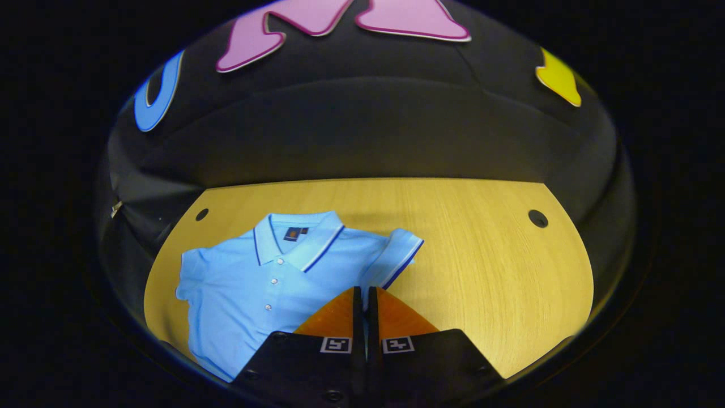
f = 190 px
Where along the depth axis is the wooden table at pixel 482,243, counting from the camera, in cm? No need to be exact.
Around 23 centimetres.
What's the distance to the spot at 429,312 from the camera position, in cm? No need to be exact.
Maybe 17 centimetres.
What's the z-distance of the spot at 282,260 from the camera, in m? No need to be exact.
Roughly 0.25 metres from the viewpoint.
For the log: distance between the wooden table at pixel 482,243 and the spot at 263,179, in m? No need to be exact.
My estimate is 0.51 metres.
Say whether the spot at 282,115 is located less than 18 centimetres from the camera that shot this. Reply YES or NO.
NO
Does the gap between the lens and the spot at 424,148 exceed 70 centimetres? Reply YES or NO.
NO
